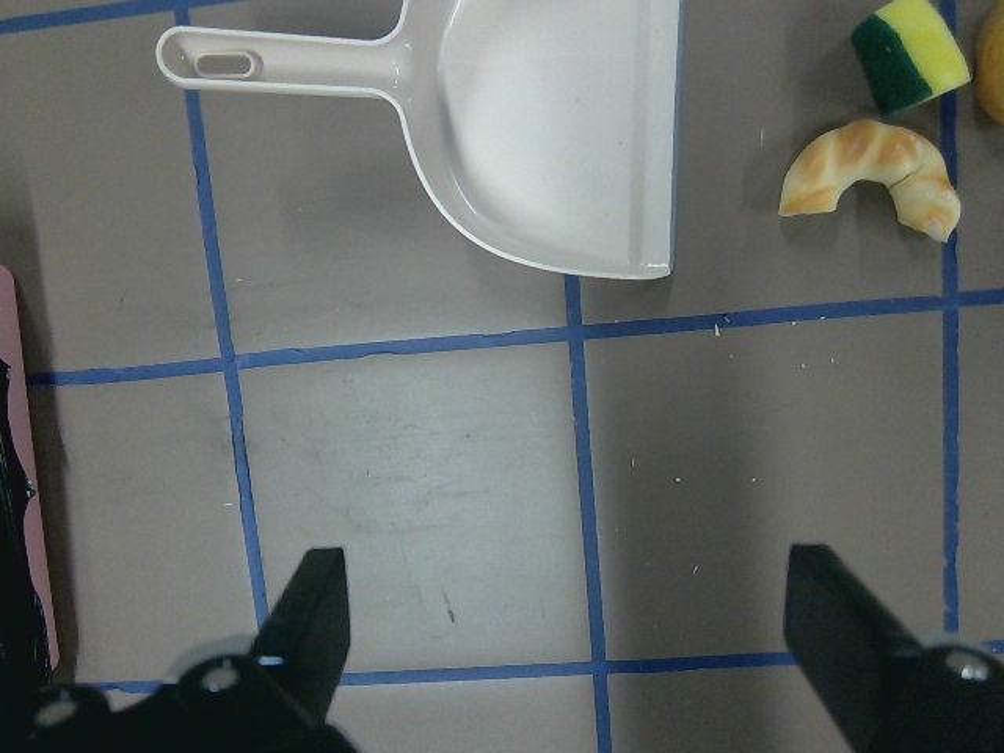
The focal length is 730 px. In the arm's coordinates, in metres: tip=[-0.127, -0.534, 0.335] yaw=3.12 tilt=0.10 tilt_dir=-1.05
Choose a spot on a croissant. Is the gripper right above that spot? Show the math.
Croissant: at (866, 149)
Spot straight below the gripper: (569, 371)
Gap right in the picture: about 0.175 m
Gap up in the picture: about 0.135 m
Picture right, in the arm's axes = (cos(yaw), sin(yaw)) = (cos(3.12), sin(3.12)) = (-1.000, 0.022)
Picture up, in the arm's axes = (-sin(yaw), cos(yaw)) = (-0.022, -1.000)
Move = gap right * picture right + gap up * picture up = 0.175 * (-1.000, 0.022) + 0.135 * (-0.022, -1.000) = (-0.178, -0.131) m
Target = tip + move = (-0.127, -0.534) + (-0.178, -0.131) = (-0.305, -0.665) m
Distance to move = sqrt((-0.178)^2 + (-0.131)^2) = 0.221 m
Lined up (within 0.02 m)? 0.221 >= 0.02, so no
